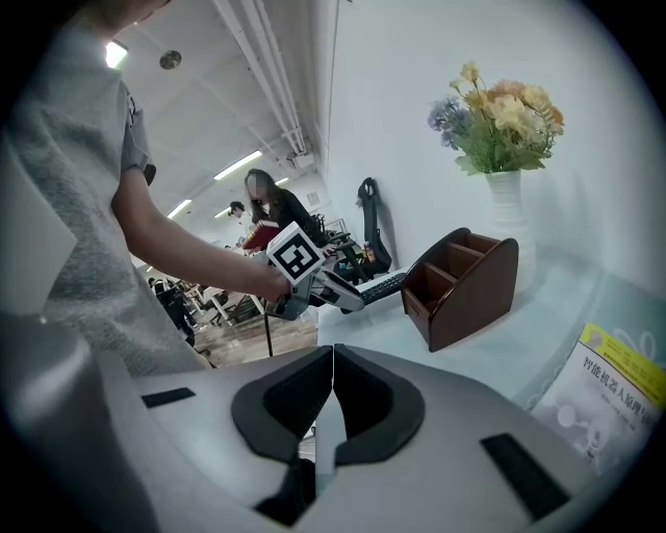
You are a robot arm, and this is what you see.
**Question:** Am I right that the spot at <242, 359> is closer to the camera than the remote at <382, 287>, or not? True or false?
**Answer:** false

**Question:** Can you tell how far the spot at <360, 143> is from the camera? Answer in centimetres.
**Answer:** Maybe 114.9 cm.

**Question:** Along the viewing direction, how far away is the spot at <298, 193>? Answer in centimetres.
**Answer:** The spot at <298, 193> sits about 443.6 cm away.

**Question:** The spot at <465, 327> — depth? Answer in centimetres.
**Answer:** Its depth is about 16.9 cm.

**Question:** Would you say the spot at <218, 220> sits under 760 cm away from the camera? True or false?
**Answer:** true

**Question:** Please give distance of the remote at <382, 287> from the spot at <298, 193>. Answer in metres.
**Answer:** ~4.888 m

